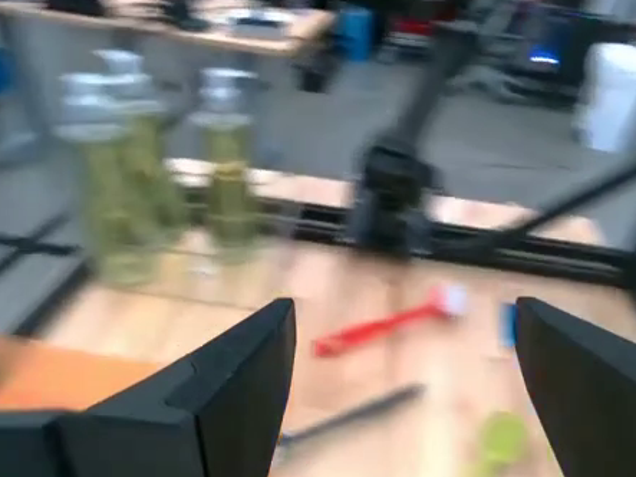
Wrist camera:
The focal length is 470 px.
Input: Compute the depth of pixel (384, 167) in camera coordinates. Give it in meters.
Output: 0.6
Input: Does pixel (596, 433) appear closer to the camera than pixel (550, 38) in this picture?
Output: yes
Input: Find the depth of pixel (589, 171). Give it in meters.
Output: 2.8
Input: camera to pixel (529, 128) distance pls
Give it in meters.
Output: 3.3
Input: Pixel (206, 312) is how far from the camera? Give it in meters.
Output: 0.6
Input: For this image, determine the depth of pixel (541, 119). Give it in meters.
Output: 3.4
